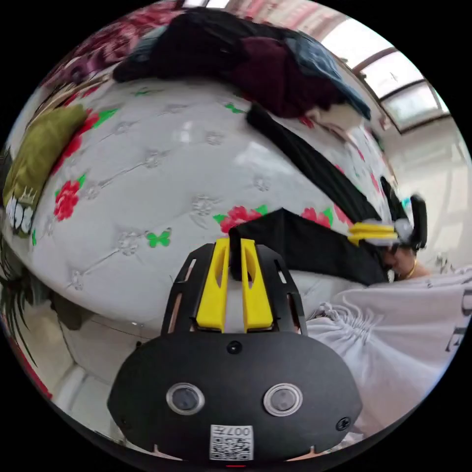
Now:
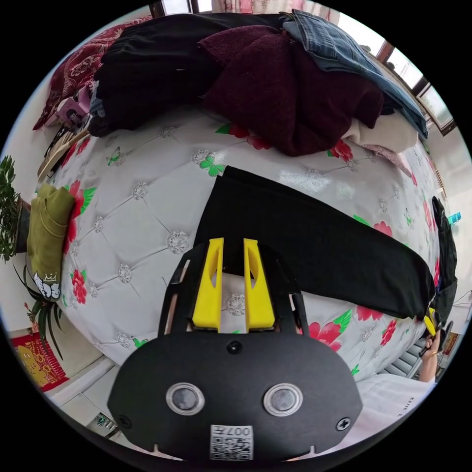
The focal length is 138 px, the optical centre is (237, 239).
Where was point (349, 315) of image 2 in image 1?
[330, 212]
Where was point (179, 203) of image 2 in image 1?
[213, 120]
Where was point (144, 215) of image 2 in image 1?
[182, 122]
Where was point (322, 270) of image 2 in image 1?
[305, 173]
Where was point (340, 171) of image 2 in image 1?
[306, 131]
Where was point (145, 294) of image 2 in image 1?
[177, 173]
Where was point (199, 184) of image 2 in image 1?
[226, 114]
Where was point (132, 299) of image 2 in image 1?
[157, 182]
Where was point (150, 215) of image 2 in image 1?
[188, 122]
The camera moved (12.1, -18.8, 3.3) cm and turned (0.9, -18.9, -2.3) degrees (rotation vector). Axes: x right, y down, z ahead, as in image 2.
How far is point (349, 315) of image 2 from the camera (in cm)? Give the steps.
Match in image 1: (330, 212)
Lens distortion: too large to triangulate
Depth ≈ 17.2 cm
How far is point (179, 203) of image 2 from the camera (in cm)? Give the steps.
Match in image 1: (213, 120)
Lens distortion: too large to triangulate
Depth ≈ 19.2 cm
